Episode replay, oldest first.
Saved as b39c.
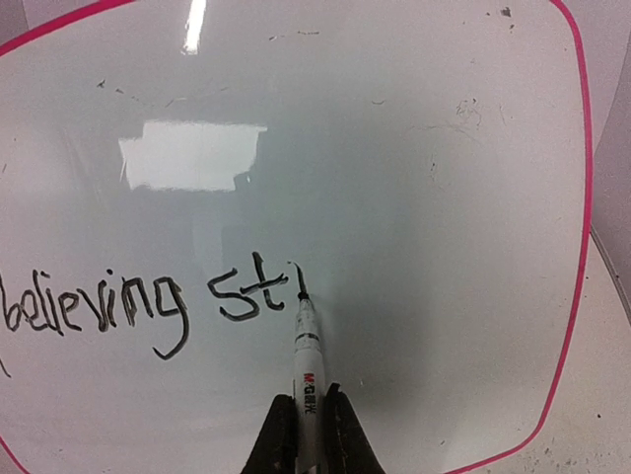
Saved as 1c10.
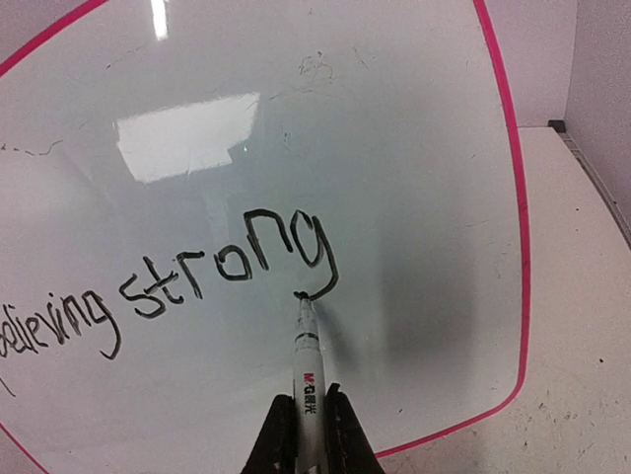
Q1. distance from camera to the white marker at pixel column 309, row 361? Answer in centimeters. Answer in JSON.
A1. {"estimate_cm": 10.4}

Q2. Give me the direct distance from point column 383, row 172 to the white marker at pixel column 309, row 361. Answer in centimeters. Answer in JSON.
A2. {"estimate_cm": 8.4}

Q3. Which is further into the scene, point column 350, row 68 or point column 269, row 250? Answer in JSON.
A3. {"estimate": "point column 269, row 250"}

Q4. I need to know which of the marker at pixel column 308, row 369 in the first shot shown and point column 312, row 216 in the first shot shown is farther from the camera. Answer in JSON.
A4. {"estimate": "point column 312, row 216 in the first shot shown"}

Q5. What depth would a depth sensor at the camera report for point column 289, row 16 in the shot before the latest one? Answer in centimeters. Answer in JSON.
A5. {"estimate_cm": 11.6}

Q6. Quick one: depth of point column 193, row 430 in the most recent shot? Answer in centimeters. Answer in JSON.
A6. {"estimate_cm": 18.0}

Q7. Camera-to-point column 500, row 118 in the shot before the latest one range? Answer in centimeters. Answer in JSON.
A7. {"estimate_cm": 13.3}

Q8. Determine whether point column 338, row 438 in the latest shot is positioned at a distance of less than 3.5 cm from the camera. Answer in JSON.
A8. {"estimate": false}

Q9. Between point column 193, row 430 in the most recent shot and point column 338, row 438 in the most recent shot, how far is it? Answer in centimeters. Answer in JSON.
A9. {"estimate_cm": 15.4}

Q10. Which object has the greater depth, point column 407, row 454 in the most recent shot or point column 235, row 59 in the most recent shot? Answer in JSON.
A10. {"estimate": "point column 407, row 454 in the most recent shot"}

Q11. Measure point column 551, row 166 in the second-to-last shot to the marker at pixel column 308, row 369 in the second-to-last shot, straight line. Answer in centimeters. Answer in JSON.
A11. {"estimate_cm": 15.2}

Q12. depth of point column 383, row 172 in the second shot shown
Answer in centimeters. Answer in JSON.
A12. {"estimate_cm": 14.3}

